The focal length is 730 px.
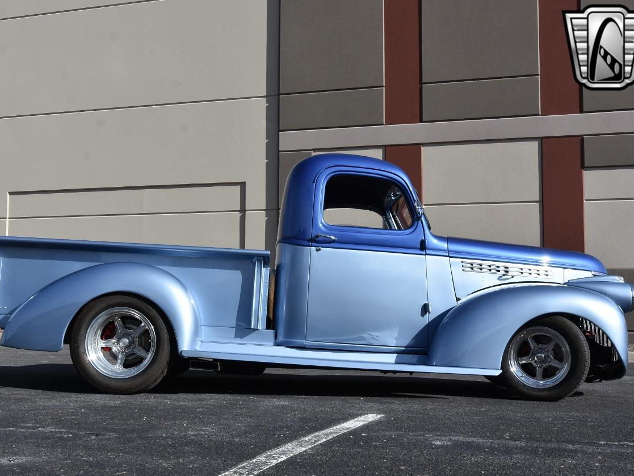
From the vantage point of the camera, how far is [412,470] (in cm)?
340

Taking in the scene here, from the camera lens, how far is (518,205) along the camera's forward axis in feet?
45.2

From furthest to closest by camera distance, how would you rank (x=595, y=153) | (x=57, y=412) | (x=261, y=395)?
1. (x=595, y=153)
2. (x=261, y=395)
3. (x=57, y=412)

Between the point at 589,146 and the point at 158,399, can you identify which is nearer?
the point at 158,399

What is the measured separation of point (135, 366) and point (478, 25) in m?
10.8

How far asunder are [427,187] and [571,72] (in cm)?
342

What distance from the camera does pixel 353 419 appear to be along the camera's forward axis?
4.75m

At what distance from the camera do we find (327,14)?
1500 centimetres

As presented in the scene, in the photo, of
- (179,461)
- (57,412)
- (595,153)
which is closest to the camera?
(179,461)

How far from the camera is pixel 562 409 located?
213 inches

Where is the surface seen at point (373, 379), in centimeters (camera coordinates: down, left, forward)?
(148, -58, 759)

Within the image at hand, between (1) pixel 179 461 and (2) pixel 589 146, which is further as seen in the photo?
(2) pixel 589 146

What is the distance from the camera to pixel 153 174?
52.0 ft

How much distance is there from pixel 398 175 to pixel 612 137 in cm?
851

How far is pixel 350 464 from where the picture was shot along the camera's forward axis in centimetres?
347

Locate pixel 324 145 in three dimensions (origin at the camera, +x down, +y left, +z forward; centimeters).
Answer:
(-189, -15, 1489)

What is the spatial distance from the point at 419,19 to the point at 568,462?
12294 mm

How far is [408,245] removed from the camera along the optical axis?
6151 mm

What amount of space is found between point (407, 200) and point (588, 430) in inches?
101

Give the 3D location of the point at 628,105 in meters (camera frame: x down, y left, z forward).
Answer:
(-2.42, -5.70, 13.44)

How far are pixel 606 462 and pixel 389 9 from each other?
12.5 meters

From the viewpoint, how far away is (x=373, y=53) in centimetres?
1470
